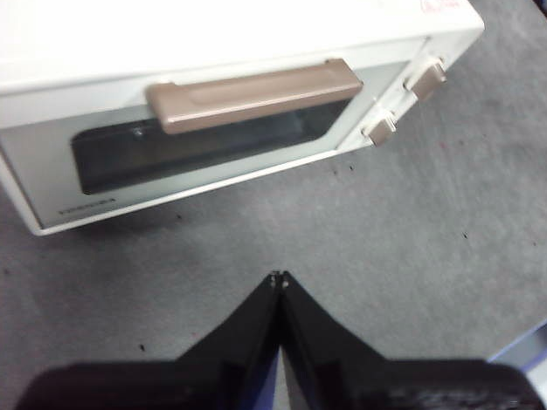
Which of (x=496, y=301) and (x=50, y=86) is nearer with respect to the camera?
(x=50, y=86)

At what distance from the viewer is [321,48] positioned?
24.7cm

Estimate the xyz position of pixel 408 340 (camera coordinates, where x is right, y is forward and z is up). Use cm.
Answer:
(13.6, 40.1, -13.7)

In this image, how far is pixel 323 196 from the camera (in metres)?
0.44

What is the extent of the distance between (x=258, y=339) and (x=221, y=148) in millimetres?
243

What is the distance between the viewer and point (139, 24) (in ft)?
0.69

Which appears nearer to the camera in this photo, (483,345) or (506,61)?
(483,345)

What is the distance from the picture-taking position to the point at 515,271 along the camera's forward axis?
482 mm

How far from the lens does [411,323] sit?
0.41 m

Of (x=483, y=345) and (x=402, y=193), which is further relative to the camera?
(x=402, y=193)

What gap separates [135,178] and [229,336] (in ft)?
0.77

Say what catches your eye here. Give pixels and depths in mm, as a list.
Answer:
- oven [212, 47]: 219 mm

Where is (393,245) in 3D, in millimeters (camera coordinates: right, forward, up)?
(135, 444, -46)

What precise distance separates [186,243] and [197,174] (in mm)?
76

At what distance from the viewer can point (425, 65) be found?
0.33 meters

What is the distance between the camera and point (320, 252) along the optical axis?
0.41m

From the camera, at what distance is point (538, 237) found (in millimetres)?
519

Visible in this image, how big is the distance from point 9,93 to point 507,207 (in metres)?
0.55
